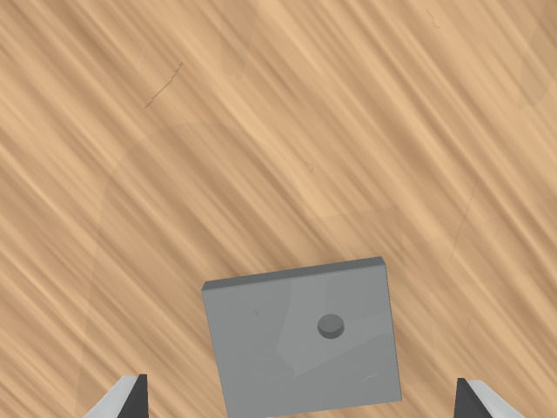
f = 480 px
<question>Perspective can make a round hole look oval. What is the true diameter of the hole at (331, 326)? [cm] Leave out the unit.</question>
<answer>1.1</answer>
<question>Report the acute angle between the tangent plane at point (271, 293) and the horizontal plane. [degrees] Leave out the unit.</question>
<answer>0</answer>
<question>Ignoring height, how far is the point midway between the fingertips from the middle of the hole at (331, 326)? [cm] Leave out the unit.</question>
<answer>1.4</answer>
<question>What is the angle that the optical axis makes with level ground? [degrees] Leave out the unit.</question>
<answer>77</answer>
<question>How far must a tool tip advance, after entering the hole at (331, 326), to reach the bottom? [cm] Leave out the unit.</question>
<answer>0.6</answer>
